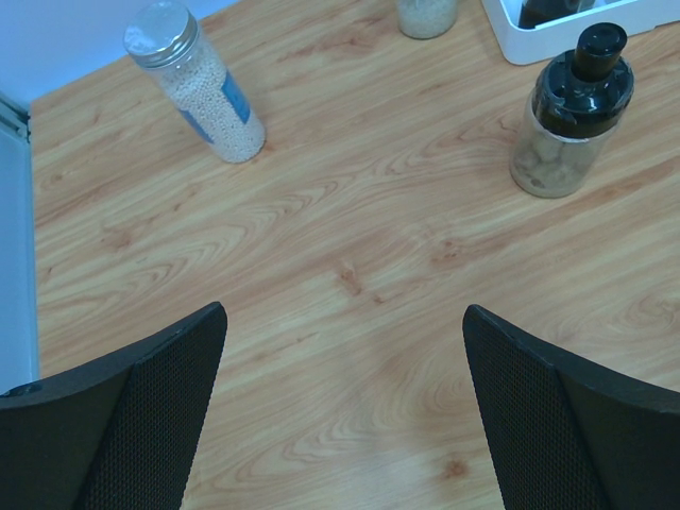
**Question:** Would you say the table at 351,213 sits under 800 millimeters away from the camera? Write 1 for yes and 0 for no.
**Answer:** 1

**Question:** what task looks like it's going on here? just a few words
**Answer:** maybe picking up or sorting jars

**Question:** How far away does pixel 393,295 sit from the point where this was shot?
**Answer:** about 356 millimeters

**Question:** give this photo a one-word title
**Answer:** tabletop

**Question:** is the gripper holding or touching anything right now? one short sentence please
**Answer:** no, the gripper is open and there's nothing between its fingers.

